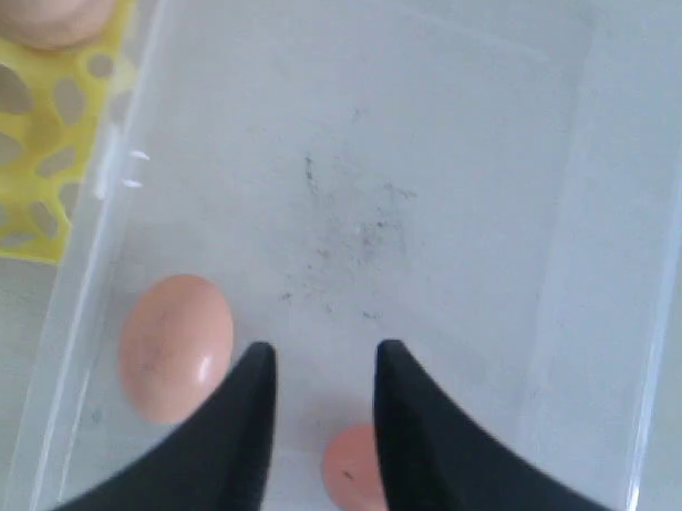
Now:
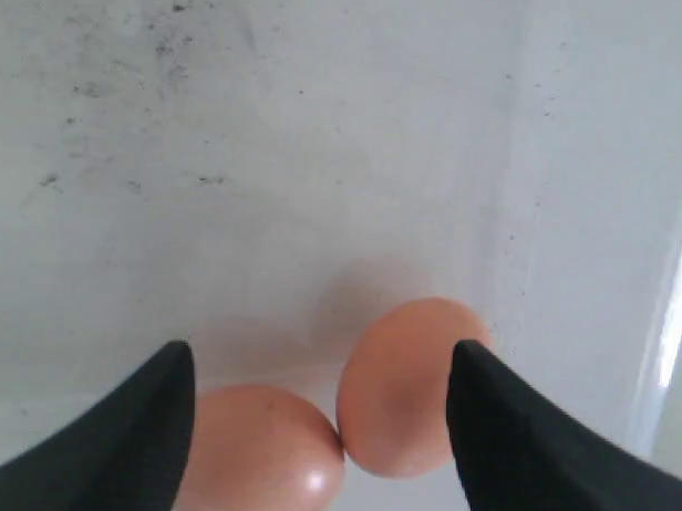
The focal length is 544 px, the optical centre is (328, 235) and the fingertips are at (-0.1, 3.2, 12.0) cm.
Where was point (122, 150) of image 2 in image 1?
[330, 289]
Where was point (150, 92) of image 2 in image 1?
[354, 261]
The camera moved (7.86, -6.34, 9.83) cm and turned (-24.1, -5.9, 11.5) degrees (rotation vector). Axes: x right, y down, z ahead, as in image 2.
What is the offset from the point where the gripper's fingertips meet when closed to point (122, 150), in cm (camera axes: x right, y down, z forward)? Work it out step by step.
Match in image 1: (330, 289)
Lens distortion: small
With the camera's turn undone = (330, 289) rotated by (24.1, 5.9, -11.5) degrees = (375, 47)
Shift in x = 375 - 122 = 253 px
Pixels from centre = 375 - 328 = 47 px
Depth = (focal length * move right - pixels from centre * move ahead) / shift = (544 * 7.86 - 47 * 9.83) / 253 = (4275.84 - 462.01) / 253 = 3813.83 / 253 = 15.1 cm
Right of the camera = (x - centre x) * depth / focal length = (122 - 328) * 15.1 / 544 = -5.7 cm
Down from the camera = (y - centre y) * depth / focal length = (150 - 235) * 15.1 / 544 = -2.4 cm
Offset = (right, down, depth) - fingertips = (-5.7, -2.4, 15.1) - (-0.1, 3.2, 12.0) = (-5.6, -5.6, 3.1) cm
Between the fingers? no
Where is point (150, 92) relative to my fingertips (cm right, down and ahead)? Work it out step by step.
Match in image 1: (354, 261)
Lens distortion: small
With the camera's turn undone = (354, 261) rotated by (24.1, 5.9, -11.5) degrees = (396, 10)
Shift in x = 396 - 150 = 246 px
Pixels from centre = 396 - 328 = 68 px
Depth = (focal length * move right - pixels from centre * move ahead) / shift = (544 * 7.86 - 68 * 9.83) / 246 = (4275.84 - 668.44) / 246 = 3607.4 / 246 = 14.7 cm
Right of the camera = (x - centre x) * depth / focal length = (150 - 328) * 14.7 / 544 = -4.8 cm
Down from the camera = (y - centre y) * depth / focal length = (92 - 235) * 14.7 / 544 = -3.9 cm
Offset = (right, down, depth) - fingertips = (-4.8, -3.9, 14.7) - (-0.1, 3.2, 12.0) = (-4.7, -7.1, 2.7) cm
Between the fingers? no
